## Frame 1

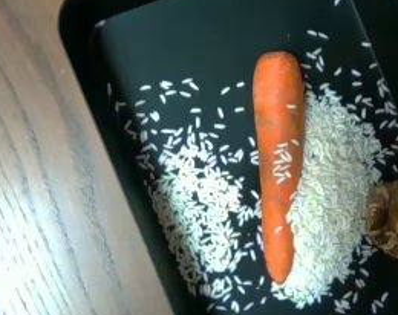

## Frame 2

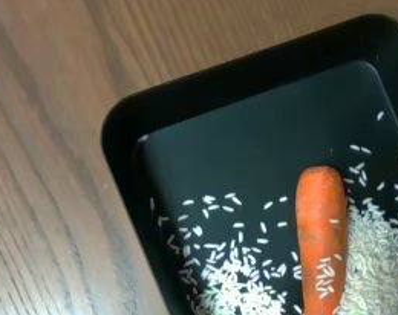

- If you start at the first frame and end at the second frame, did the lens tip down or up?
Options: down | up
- up
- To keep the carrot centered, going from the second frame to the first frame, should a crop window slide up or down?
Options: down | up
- up
